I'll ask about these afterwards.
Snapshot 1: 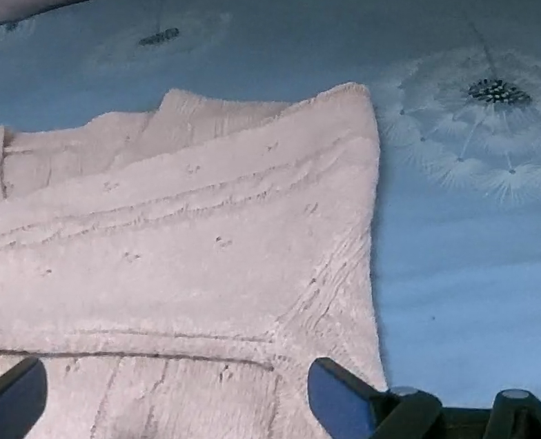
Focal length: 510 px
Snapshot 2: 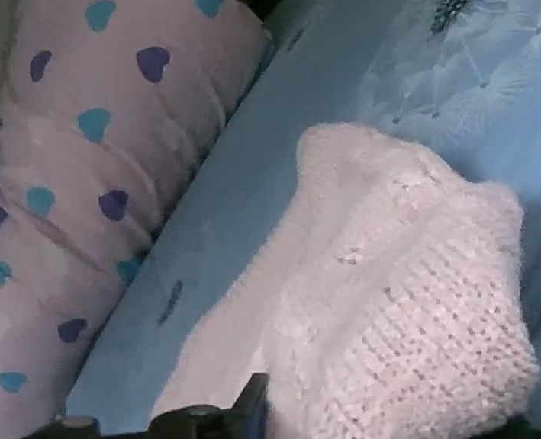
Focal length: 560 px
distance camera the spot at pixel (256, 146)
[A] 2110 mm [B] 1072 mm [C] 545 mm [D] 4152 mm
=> C
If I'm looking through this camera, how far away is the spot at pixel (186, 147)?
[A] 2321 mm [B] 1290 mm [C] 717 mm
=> C
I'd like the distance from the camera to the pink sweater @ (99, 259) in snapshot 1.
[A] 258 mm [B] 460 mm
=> A
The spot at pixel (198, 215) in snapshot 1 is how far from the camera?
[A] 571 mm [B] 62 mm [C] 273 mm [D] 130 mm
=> C
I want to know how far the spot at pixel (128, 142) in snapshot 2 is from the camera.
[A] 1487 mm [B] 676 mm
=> B
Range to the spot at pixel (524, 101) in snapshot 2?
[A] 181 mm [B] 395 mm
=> A
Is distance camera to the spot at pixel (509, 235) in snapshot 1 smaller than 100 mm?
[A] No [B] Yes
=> A
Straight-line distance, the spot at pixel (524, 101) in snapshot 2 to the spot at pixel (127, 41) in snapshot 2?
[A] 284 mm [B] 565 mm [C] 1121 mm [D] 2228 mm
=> B
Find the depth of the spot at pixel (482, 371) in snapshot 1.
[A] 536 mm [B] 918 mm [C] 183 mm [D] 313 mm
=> C
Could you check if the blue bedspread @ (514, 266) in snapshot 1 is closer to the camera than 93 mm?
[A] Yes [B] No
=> B
